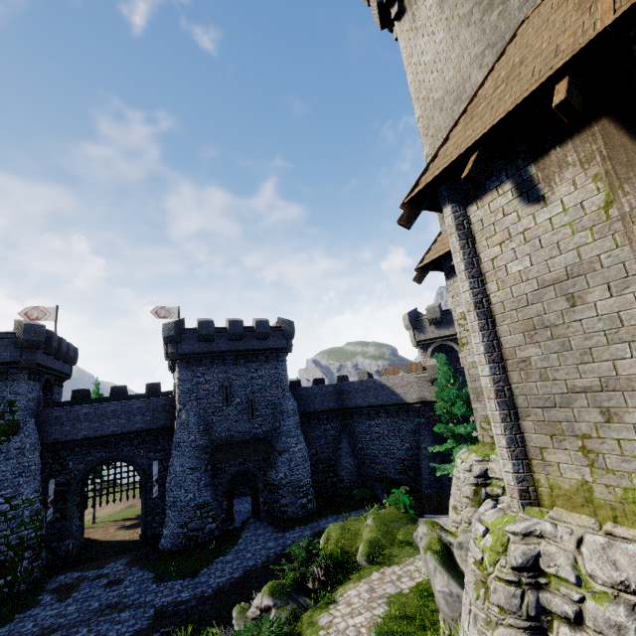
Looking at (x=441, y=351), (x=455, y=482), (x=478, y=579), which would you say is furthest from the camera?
(x=441, y=351)

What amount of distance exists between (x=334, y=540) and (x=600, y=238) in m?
17.3

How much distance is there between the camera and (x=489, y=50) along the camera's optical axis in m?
8.70

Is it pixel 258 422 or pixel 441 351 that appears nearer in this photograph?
pixel 258 422

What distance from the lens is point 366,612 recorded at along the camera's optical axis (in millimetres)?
10469

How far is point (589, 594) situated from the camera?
374 centimetres

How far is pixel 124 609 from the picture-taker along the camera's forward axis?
16453mm

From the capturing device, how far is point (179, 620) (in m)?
14.9

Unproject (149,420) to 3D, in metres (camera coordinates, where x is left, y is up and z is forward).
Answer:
(14.58, -8.90, 27.53)

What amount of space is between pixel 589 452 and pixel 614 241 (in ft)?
8.96

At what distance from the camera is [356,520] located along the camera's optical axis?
57.9 ft

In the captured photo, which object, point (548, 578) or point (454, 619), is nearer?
point (548, 578)

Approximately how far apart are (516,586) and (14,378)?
99.1 ft

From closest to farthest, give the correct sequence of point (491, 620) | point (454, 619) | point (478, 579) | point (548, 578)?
point (548, 578)
point (491, 620)
point (478, 579)
point (454, 619)

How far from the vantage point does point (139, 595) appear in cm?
1762

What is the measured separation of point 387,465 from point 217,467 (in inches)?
606

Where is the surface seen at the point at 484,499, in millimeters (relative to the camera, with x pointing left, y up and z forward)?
(-4249, -4629, 8117)

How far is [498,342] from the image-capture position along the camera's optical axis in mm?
5312

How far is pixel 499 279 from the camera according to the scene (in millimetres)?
5312

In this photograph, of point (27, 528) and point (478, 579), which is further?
point (27, 528)

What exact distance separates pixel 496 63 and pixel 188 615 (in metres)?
23.7

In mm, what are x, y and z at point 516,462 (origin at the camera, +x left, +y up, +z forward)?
(-3081, -2247, 4941)

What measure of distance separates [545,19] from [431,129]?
530 cm
